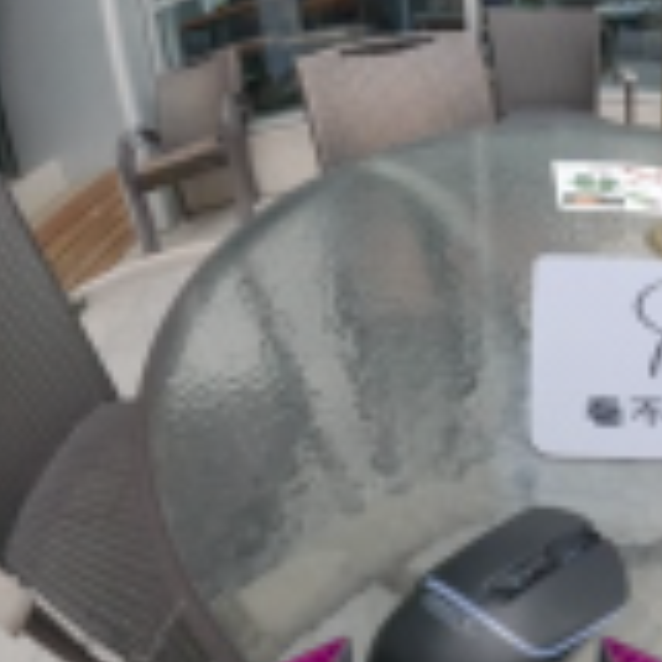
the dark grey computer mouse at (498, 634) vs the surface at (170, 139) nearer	dark grey computer mouse at (498, 634)
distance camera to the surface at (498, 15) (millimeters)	2158
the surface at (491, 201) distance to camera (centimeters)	52.7
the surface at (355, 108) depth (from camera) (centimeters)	132.9
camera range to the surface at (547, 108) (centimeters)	232.2
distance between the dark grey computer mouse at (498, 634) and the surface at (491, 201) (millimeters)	454
